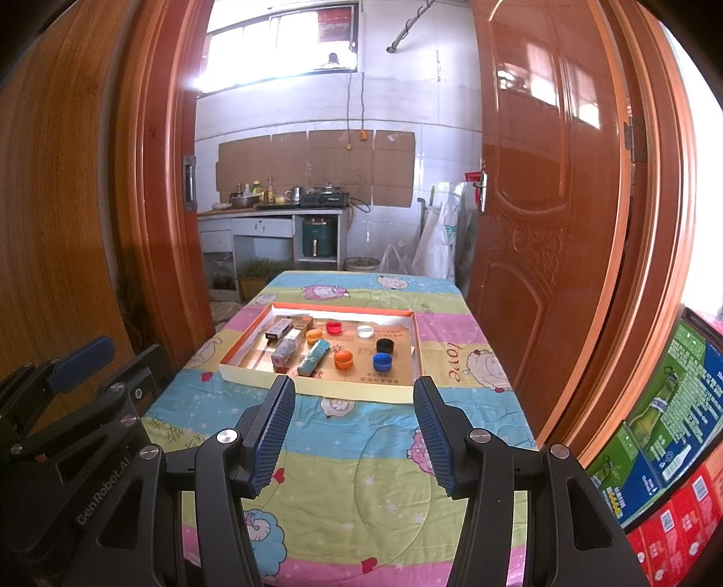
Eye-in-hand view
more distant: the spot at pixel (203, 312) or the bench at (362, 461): spot at pixel (203, 312)
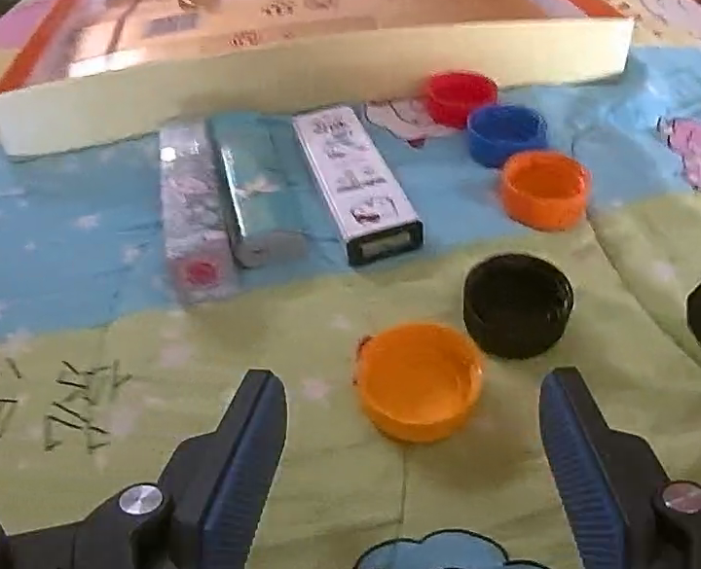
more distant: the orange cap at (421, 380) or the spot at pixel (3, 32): spot at pixel (3, 32)
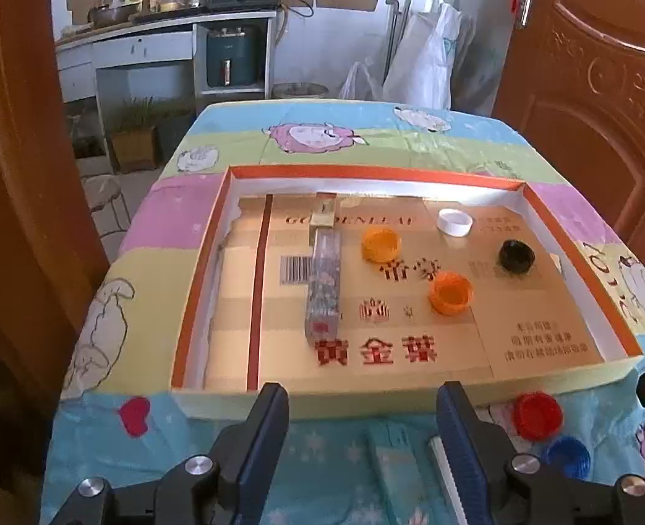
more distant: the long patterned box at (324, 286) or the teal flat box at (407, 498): long patterned box
